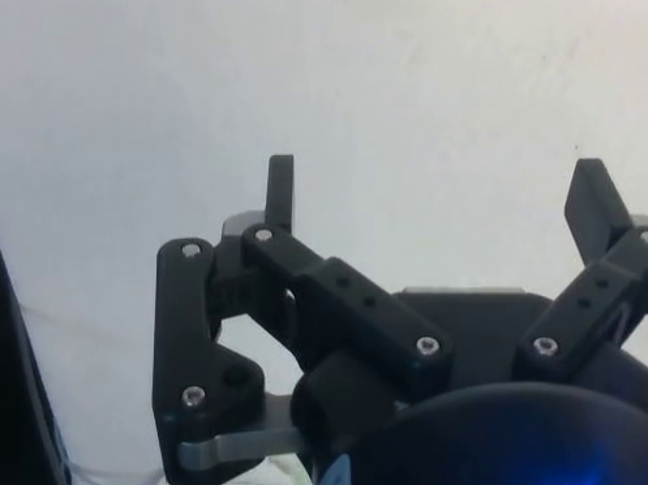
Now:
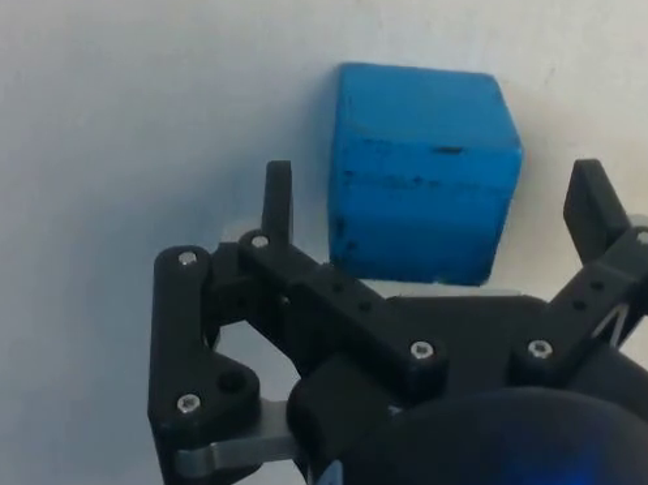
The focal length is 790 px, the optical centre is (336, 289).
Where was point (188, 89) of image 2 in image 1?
out of view
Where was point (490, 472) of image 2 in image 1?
on the gripper
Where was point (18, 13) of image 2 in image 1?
out of view
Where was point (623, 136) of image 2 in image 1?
out of view
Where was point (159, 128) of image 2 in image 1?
out of view
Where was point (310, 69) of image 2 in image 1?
out of view
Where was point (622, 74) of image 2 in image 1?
out of view
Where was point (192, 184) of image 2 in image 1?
out of view
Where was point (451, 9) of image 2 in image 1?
out of view
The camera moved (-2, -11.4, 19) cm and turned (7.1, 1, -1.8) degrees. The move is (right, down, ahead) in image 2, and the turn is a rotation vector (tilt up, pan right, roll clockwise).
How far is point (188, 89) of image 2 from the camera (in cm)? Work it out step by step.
In image 1: out of view, so can't triangulate
Depth ≈ 25.8 cm
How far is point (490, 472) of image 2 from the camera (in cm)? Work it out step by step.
In image 1: it moves with the camera, so can't triangulate
Depth ≈ 10.8 cm
